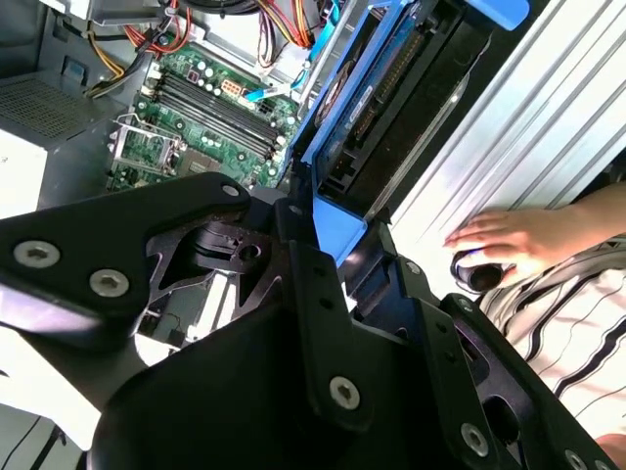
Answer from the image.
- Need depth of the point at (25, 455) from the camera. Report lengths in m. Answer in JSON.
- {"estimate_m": 1.136}
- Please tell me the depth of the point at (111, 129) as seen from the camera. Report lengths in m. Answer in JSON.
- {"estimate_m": 0.405}
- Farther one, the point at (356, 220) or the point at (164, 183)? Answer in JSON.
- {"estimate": "point at (356, 220)"}
